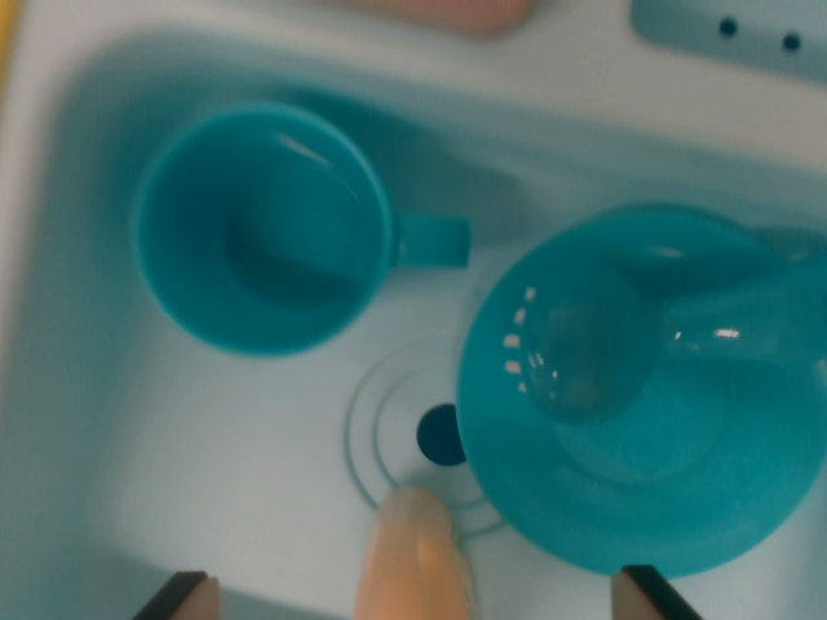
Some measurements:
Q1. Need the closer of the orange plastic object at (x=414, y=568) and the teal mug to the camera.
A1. The orange plastic object

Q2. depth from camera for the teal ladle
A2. Approximately 0.190 m

